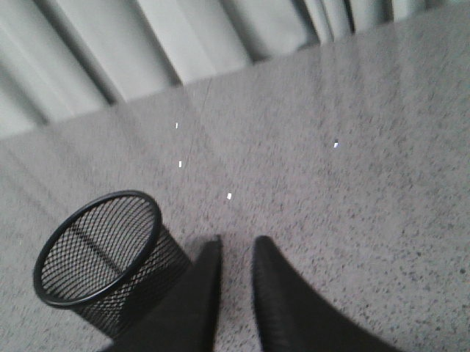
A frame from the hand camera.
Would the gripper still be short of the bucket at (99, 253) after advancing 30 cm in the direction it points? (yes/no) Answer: No
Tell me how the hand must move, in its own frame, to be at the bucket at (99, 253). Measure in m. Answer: Left 0.107 m, down 0.091 m, forward 0.146 m
